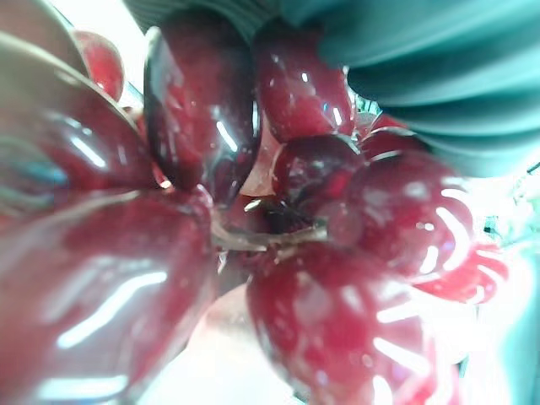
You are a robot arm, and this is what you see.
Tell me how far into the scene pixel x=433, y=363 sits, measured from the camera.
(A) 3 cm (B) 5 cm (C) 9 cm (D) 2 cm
B
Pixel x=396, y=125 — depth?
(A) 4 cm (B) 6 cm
B
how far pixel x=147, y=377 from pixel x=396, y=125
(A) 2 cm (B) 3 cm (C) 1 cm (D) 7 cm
D
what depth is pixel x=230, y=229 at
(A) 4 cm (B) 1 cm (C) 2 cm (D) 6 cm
D
